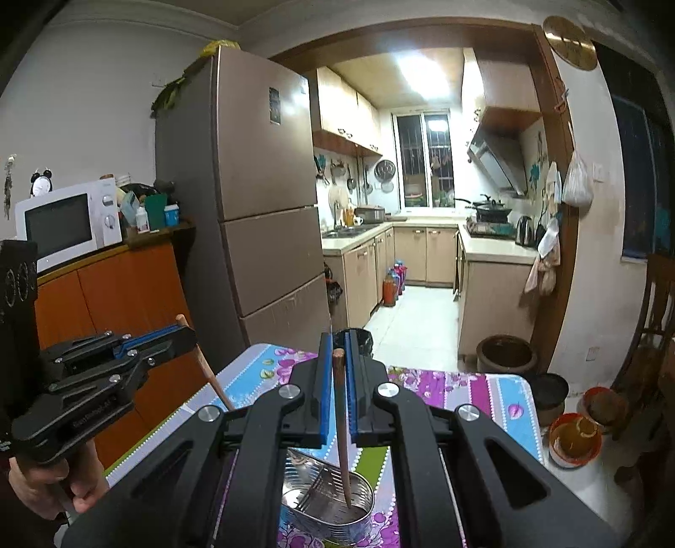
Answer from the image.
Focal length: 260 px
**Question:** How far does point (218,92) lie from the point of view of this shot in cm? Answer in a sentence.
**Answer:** From the lens, point (218,92) is about 64 cm away.

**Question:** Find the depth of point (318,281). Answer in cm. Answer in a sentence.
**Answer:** The scene depth at point (318,281) is 130 cm.

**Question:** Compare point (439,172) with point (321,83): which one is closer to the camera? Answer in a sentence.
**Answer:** Between point (439,172) and point (321,83), the lens is nearest to point (321,83).

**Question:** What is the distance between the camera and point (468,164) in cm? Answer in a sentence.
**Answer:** From where the picture was taken, point (468,164) is about 275 cm away.

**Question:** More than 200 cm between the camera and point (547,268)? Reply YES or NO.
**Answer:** NO

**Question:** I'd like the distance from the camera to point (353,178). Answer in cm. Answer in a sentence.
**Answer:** Judging by eye, point (353,178) is 314 cm from the camera.

